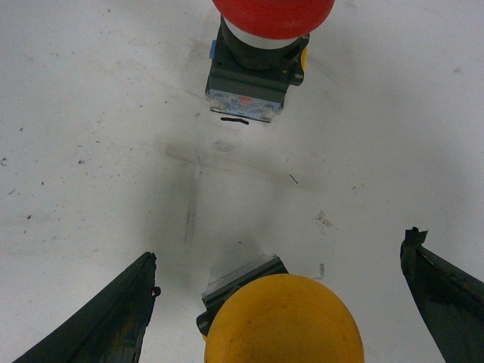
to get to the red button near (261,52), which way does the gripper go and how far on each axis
0.2 cm to the left, 5.8 cm up and 3.4 cm forward to get there.
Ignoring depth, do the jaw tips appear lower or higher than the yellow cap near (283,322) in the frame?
The jaw tips are higher in the frame.
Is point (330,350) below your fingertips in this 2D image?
Yes.
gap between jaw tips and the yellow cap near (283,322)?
I estimate 3.2 cm.
